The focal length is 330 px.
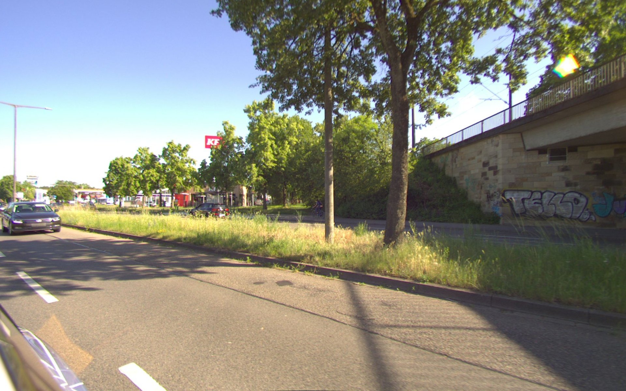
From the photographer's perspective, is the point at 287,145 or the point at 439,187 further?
the point at 287,145

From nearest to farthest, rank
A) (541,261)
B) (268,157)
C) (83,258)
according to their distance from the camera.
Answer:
(541,261) < (83,258) < (268,157)

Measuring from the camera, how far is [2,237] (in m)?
14.0

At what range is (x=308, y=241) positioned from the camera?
8.50 meters

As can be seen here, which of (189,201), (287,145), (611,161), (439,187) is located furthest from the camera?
(189,201)

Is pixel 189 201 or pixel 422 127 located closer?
pixel 422 127

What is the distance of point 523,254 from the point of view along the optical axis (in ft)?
21.2

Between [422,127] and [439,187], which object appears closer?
[422,127]

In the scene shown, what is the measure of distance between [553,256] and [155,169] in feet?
182

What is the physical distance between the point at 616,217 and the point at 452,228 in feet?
46.5

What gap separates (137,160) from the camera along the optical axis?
61.1m

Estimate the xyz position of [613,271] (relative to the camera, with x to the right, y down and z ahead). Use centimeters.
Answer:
(476, 116, 507)

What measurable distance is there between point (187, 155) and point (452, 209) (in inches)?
1739

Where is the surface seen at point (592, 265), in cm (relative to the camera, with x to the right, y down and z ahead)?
(472, 115, 539)

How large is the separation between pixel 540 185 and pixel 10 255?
24190 mm

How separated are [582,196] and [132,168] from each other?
6468 centimetres

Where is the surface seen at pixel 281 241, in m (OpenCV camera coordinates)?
(-0.72, 1.25, 8.85)

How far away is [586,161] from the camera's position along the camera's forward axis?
17711 millimetres

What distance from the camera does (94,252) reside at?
9.60 m

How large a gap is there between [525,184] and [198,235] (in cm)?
1893

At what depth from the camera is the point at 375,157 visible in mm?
28399

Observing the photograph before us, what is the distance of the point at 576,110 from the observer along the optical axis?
1553cm

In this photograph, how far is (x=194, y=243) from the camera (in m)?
10.0
